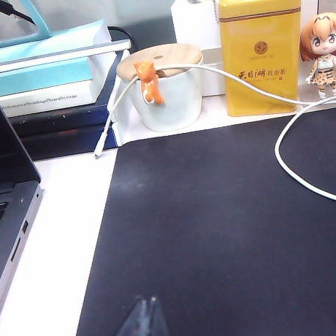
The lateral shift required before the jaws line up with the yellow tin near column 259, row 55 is 8.8 centimetres to the right.
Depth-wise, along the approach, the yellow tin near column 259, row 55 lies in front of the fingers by 32.1 centimetres.
